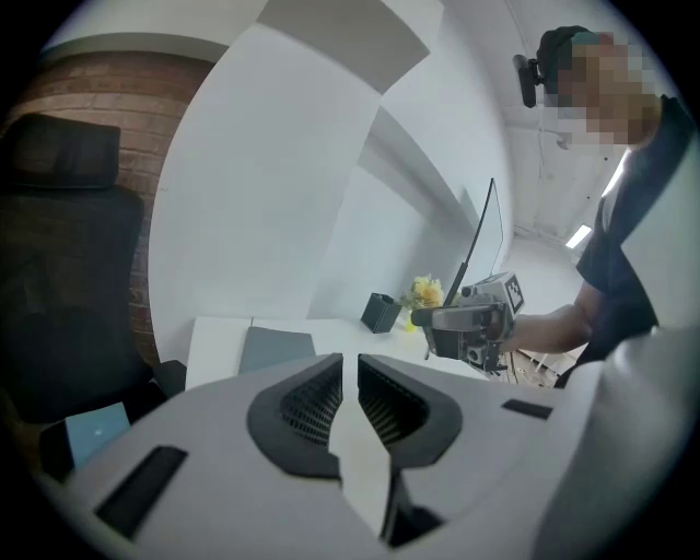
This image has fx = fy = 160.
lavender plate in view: N.
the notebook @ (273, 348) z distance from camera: 32 cm.
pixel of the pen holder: (378, 313)
